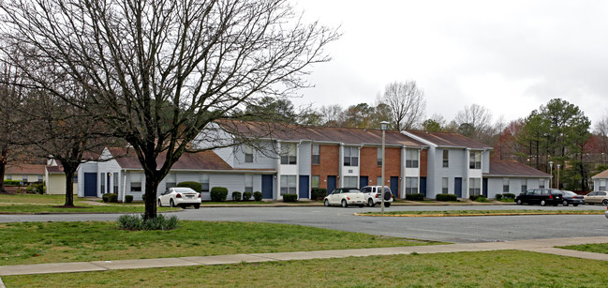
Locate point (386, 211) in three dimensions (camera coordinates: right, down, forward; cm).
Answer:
(461, 377, 3509)

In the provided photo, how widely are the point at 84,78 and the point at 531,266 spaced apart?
1255 cm

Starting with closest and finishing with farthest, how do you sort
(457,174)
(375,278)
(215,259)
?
(375,278) → (215,259) → (457,174)

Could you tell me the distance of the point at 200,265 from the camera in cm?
1198

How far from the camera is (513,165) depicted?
70.9 meters

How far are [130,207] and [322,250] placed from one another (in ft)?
69.8

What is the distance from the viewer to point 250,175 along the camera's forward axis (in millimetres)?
51719

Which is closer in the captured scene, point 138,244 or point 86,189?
point 138,244

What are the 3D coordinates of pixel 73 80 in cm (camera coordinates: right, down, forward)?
(-633, -175, 1723)

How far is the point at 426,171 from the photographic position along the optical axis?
62094 millimetres

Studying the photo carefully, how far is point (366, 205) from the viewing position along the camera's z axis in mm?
46125

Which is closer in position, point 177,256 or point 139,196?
point 177,256

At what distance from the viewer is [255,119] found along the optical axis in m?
19.7

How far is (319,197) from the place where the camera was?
177 feet

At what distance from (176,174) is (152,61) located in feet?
102

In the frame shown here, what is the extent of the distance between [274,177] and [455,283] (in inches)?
1696

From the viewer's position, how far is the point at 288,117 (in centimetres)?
1972

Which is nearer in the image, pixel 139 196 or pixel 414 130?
pixel 139 196

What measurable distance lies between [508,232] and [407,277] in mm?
12712

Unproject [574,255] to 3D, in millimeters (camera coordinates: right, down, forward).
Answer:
(6415, 2641, 14859)

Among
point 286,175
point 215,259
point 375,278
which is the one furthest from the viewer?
point 286,175

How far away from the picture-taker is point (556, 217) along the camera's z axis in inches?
1316

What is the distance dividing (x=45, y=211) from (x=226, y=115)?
536 inches
